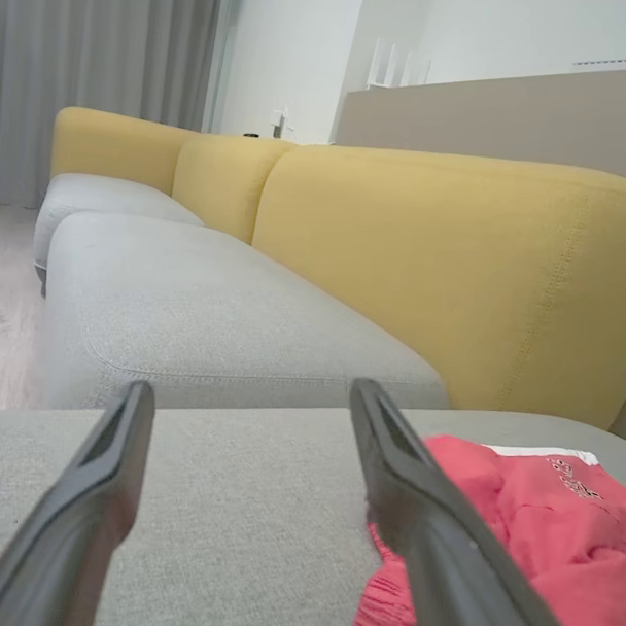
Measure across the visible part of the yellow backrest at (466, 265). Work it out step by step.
Actual span ~ 41.2 cm
Edges: (449, 393), (482, 158)
Span in pixels = sqrt((482 - 449)**2 + (393 - 158)**2) = 237 px
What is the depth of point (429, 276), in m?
0.882
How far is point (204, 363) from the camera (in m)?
0.604
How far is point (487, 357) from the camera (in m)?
0.764
